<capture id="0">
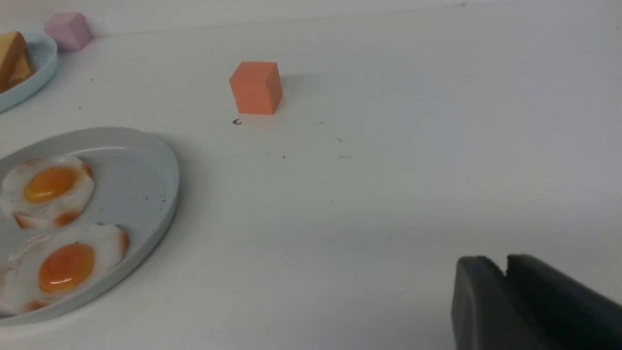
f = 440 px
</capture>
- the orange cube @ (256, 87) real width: 4.9 centimeters
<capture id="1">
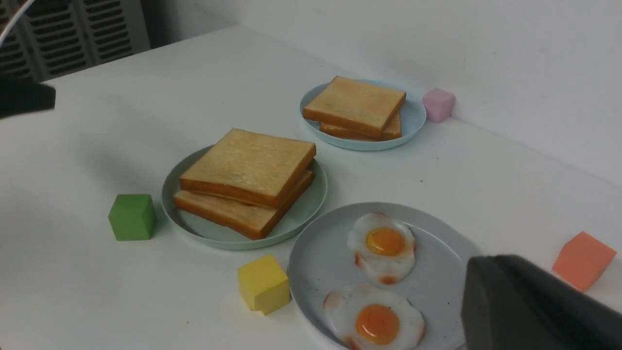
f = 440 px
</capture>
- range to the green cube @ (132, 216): 44.3 centimeters
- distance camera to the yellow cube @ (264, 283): 37.9 centimeters
